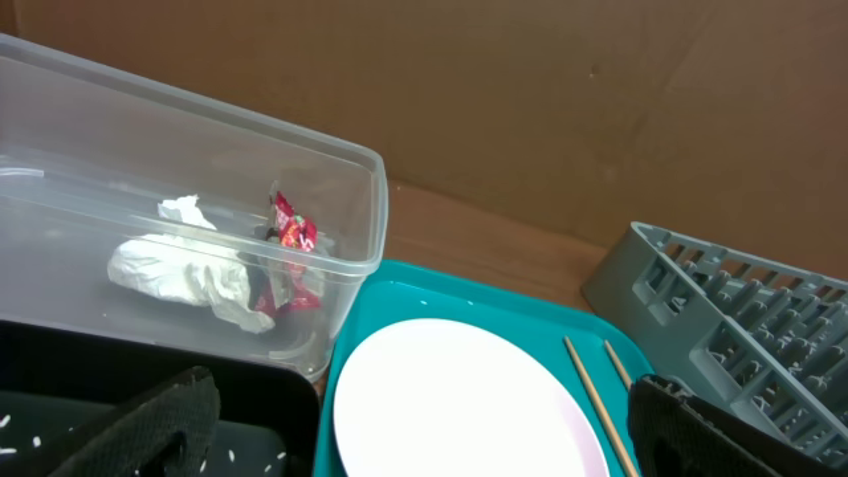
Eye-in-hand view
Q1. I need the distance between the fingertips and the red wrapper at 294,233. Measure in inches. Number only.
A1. 11.9

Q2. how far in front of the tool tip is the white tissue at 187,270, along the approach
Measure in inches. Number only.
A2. 6.7

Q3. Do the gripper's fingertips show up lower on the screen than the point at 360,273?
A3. Yes.

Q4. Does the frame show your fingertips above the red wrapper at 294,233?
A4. No.

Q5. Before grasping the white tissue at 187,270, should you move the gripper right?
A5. No.

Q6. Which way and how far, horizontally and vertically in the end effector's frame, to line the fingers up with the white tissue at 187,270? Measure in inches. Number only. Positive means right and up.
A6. (-6.1, -2.7)

